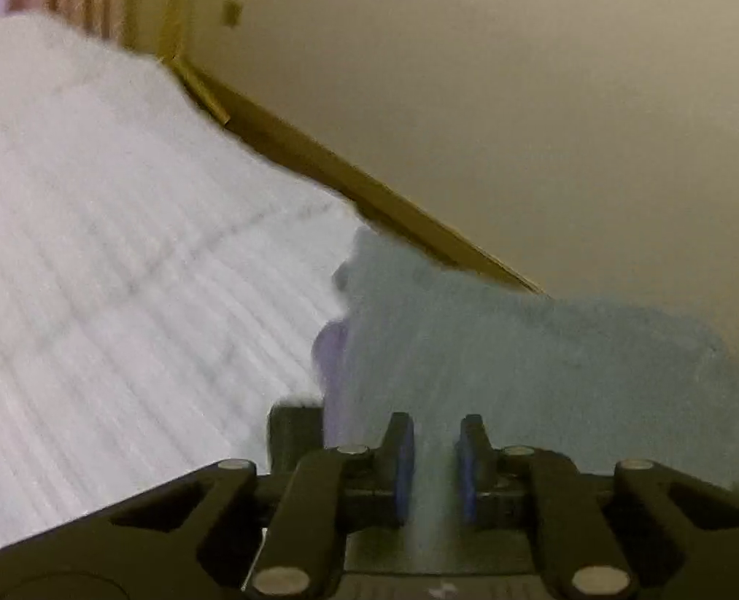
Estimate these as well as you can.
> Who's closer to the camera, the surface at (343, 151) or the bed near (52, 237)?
bed near (52, 237)
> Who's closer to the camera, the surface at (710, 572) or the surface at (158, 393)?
surface at (710, 572)
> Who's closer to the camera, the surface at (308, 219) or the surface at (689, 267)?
surface at (308, 219)
